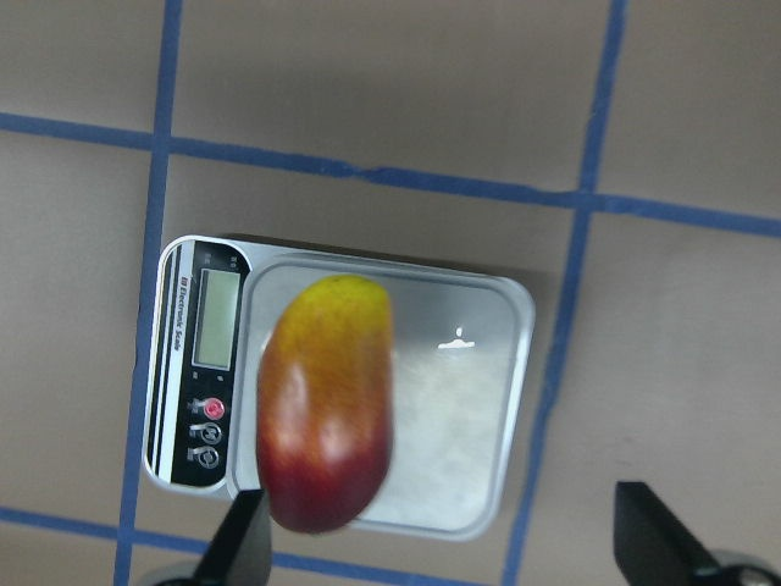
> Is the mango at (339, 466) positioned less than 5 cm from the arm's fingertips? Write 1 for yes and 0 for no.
0
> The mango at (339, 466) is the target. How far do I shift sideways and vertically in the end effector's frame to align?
3.6 cm to the left and 2.6 cm down
